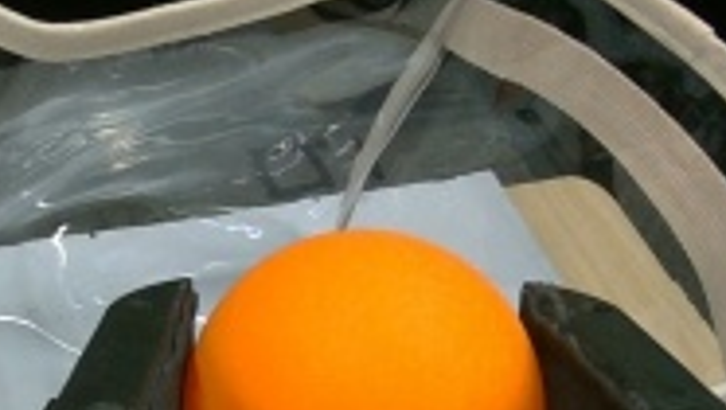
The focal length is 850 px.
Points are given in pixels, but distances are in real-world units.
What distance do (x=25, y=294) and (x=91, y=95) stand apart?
155 millimetres

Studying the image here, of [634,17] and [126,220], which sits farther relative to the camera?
[126,220]

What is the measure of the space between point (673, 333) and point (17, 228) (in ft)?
1.210

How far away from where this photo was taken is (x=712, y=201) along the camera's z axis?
297mm

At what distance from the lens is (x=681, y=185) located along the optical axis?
0.306 metres

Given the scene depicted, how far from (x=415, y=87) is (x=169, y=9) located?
143mm

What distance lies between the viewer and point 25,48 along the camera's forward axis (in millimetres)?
202

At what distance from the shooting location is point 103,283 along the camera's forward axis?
393 millimetres

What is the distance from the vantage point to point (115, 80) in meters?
0.256

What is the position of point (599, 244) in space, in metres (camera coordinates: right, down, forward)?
(0.144, 0.025, 0.536)

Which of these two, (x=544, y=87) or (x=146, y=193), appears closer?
(x=544, y=87)

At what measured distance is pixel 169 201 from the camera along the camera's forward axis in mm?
402

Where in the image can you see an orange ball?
(361, 408)

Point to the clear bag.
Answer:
[712,224]

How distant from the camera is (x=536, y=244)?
19.79 inches

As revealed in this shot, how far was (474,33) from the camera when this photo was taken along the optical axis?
32.2cm

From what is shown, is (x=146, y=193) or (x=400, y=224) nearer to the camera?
(x=146, y=193)

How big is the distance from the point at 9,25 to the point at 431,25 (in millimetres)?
160

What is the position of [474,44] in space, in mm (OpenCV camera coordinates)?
(40, -58, 325)
